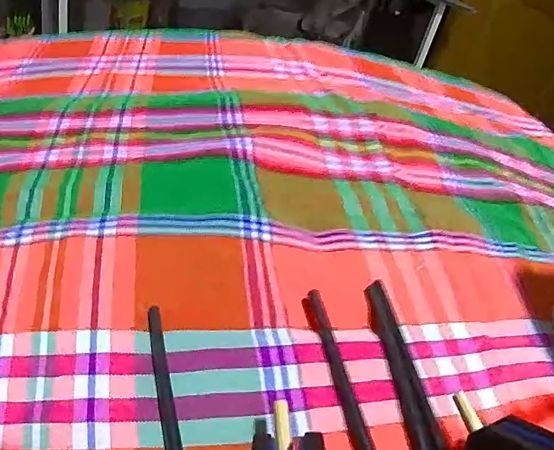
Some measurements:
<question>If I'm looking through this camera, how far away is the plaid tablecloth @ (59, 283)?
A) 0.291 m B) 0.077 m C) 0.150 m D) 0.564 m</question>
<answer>C)</answer>
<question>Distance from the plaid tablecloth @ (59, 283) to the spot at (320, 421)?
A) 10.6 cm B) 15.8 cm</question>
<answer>A)</answer>
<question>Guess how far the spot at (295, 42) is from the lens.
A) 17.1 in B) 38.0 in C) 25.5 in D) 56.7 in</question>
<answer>A)</answer>
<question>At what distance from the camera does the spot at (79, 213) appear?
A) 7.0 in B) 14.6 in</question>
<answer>A)</answer>
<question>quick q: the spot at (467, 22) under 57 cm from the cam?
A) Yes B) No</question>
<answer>B)</answer>
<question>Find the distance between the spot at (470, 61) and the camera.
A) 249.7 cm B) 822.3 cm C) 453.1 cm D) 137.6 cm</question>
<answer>D)</answer>
